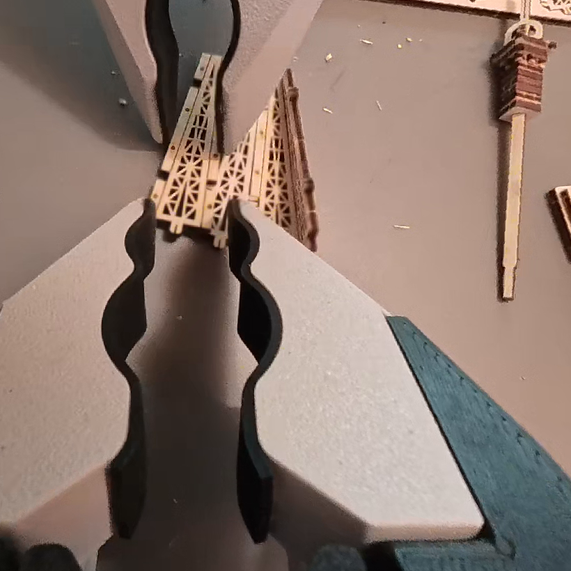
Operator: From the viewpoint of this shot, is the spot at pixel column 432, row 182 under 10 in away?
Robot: Yes.
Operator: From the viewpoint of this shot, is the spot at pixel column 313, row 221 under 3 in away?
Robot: No.
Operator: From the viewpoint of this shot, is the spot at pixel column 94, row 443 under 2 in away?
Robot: No.
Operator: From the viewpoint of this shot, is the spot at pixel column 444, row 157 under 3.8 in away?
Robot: No.
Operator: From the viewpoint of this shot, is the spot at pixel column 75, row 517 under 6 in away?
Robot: Yes.
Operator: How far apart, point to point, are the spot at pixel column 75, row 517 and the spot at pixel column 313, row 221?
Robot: They're about 11.4 cm apart.
